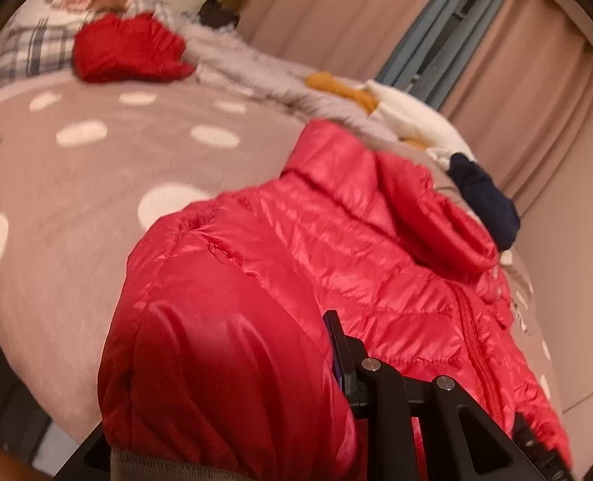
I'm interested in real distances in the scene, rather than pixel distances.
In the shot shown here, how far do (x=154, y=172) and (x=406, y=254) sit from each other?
0.26m

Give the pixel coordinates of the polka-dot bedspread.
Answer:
(77, 203)

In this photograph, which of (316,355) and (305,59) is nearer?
(316,355)

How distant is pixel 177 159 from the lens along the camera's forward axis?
0.23 metres

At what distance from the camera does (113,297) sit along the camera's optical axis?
11.0 cm

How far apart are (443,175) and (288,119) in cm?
42.0

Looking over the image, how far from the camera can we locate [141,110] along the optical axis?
284mm

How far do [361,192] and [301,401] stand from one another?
0.23 metres

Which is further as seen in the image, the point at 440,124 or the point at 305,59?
the point at 305,59

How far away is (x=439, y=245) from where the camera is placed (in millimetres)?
228

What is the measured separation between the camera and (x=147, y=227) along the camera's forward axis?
0.15 m

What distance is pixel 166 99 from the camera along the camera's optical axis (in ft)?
1.13

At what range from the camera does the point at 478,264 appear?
216 mm

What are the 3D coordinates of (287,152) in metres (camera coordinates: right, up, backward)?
(-0.014, 0.137, -0.370)

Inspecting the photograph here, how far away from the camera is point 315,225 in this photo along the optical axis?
21.5 centimetres

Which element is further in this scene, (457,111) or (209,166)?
(457,111)

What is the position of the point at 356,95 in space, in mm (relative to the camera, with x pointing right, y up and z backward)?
(190, 473, -694)
